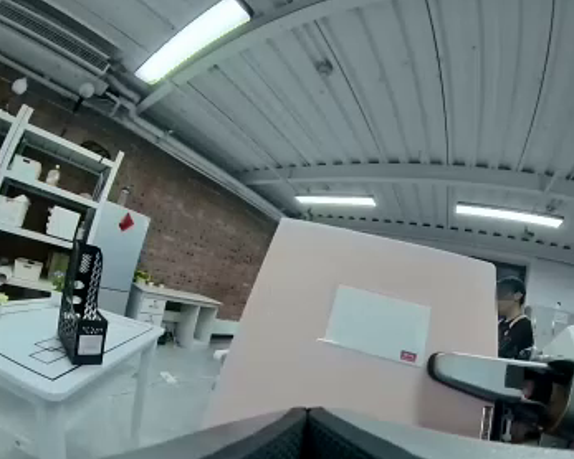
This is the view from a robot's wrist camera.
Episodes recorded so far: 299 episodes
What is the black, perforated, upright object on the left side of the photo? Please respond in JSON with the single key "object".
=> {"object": "file holder"}
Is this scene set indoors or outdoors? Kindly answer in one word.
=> Indoors
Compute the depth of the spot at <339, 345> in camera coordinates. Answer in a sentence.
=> The spot at <339, 345> sits about 0.19 m away.
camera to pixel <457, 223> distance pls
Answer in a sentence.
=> The depth is 3.76 m.
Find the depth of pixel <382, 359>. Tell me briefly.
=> Estimated at 0.18 m.
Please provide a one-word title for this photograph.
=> Workspace
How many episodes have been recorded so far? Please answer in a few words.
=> 299 episodes
